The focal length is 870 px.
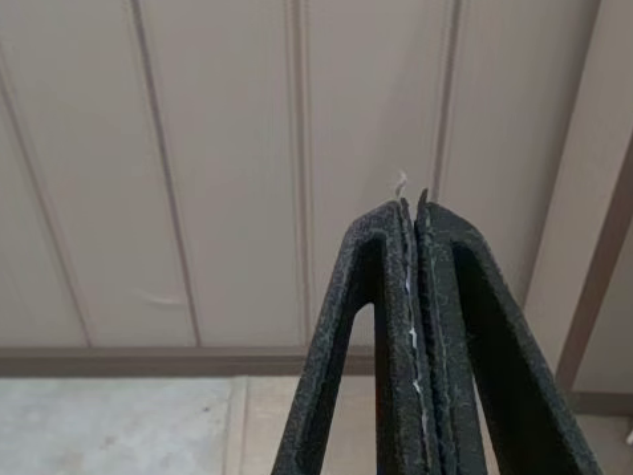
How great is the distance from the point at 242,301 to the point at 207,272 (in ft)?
0.196

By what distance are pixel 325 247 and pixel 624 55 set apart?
1.330ft

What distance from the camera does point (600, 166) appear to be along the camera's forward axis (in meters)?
0.599

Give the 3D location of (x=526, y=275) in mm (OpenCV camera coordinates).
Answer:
(214, 39, 880)

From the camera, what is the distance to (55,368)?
1.020 meters

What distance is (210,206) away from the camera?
846 millimetres

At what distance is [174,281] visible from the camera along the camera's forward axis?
92.5cm

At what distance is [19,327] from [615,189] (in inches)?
27.24

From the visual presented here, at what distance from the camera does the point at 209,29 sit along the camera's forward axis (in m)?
0.703

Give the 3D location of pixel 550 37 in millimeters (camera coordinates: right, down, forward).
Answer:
(187, -159, 695)

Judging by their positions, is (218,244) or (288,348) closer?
(218,244)

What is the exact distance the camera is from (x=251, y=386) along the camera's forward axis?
101.2cm

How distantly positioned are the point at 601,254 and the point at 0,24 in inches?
19.50

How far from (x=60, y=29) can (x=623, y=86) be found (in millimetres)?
433

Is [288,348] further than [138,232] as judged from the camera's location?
Yes

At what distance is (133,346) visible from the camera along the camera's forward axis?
3.303 feet

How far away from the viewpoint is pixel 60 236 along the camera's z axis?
2.878 ft

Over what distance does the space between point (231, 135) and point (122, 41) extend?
0.418 ft

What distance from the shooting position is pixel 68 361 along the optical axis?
1017 millimetres

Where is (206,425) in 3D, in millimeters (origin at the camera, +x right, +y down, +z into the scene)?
(-124, 213, 979)

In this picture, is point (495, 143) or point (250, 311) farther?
point (250, 311)
